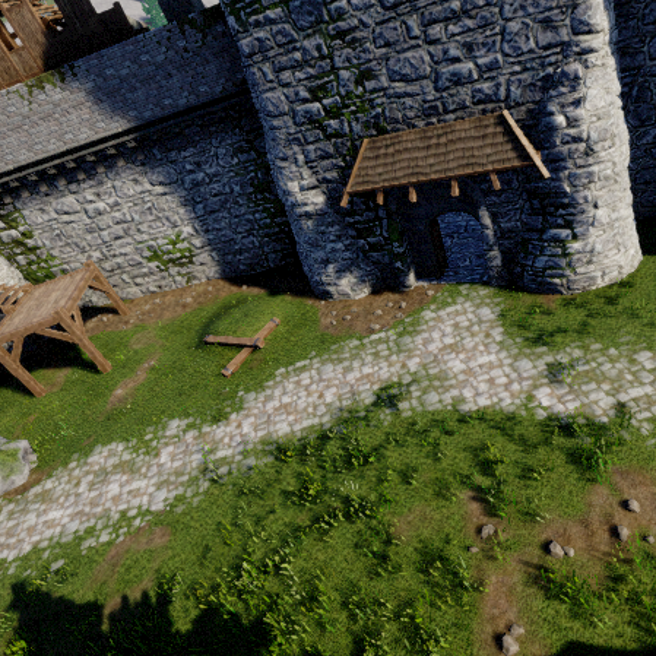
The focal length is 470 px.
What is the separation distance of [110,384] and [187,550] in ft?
30.1

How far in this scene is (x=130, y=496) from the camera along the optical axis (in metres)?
14.4

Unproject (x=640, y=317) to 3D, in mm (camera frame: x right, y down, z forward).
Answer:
(8850, -301, 12791)

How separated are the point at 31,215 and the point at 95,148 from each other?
549 cm

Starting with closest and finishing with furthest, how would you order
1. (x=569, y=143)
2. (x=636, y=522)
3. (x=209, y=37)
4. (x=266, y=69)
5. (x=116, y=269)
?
(x=636, y=522)
(x=569, y=143)
(x=266, y=69)
(x=209, y=37)
(x=116, y=269)

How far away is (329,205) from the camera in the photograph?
1659cm

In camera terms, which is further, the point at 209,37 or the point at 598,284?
the point at 209,37

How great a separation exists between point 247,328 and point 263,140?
24.1ft

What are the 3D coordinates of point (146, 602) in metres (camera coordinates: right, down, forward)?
(-4.24, 6.45, 11.55)

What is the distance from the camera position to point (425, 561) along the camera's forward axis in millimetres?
9976

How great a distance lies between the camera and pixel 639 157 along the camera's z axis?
14791 mm

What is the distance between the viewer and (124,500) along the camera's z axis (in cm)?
1437

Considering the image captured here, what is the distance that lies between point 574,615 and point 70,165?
865 inches

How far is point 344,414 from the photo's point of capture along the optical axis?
13936 millimetres

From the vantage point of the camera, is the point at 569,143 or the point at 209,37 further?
the point at 209,37

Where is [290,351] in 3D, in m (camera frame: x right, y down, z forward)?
(-1.35, 0.82, 17.19)

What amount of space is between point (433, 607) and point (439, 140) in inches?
461

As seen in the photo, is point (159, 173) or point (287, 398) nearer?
point (287, 398)

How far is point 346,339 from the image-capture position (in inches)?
652

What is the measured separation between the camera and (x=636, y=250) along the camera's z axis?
14150mm

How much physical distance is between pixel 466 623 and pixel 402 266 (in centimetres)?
1129

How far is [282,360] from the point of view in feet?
55.6

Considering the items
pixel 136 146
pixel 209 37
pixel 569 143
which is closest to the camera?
pixel 569 143
